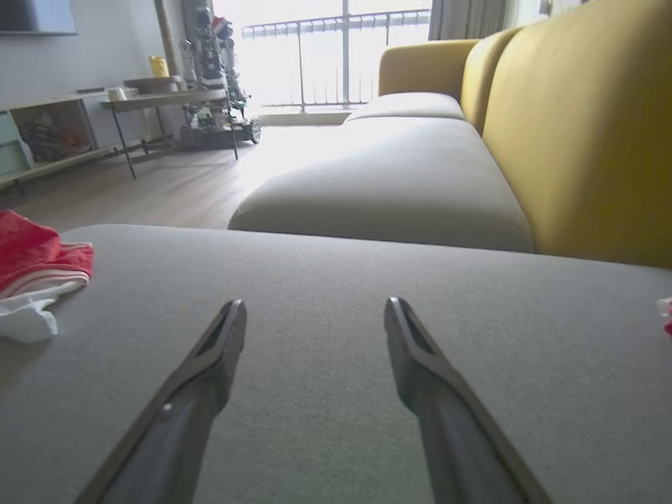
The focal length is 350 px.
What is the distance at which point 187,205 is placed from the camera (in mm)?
1719

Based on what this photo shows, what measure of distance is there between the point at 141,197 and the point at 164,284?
1786 millimetres

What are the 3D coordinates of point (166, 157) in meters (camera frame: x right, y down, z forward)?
(-1.302, -0.726, 2.615)

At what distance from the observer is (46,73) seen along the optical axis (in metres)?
2.204

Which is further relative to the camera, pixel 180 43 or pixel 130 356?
pixel 180 43

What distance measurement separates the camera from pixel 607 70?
45.9 centimetres

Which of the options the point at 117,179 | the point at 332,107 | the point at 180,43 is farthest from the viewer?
the point at 332,107

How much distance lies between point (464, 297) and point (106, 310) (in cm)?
33.6

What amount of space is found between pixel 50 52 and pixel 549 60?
2995 mm

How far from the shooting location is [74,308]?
324 mm

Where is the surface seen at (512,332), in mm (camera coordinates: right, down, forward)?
(138, 63, 283)

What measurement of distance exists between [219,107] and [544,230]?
9.495 feet

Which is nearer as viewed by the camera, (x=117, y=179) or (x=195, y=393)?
(x=195, y=393)

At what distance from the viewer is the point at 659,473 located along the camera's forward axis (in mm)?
187

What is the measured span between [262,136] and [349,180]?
2.733m

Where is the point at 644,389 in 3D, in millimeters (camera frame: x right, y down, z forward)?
(201, 90, 235)

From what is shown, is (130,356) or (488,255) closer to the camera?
(130,356)

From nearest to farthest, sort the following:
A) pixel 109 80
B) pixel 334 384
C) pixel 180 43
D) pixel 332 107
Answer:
pixel 334 384, pixel 109 80, pixel 180 43, pixel 332 107

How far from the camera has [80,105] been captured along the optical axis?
7.024ft

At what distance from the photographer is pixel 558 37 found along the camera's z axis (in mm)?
692

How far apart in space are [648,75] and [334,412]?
51.2 cm

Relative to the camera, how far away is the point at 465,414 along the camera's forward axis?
0.071m

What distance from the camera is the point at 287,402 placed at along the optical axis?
22.7cm
